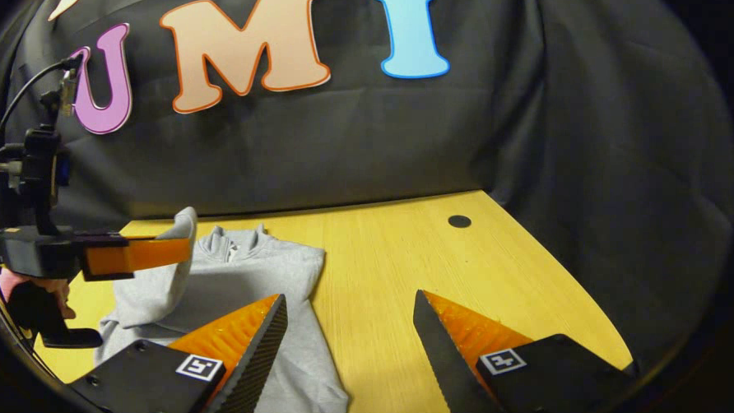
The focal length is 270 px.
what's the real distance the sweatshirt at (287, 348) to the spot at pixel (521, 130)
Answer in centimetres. Approx. 81.9 cm.
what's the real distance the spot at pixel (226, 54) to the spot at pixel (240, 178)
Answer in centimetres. Approx. 32.7 cm.
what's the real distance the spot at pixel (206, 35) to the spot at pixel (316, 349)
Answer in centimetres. Approx. 67.3 cm.
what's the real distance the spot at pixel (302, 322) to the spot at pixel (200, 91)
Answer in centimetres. Approx. 54.1 cm.
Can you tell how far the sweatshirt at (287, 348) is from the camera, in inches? Approx. 10.5 in.
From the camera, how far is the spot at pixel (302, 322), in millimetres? Approx. 308 mm.
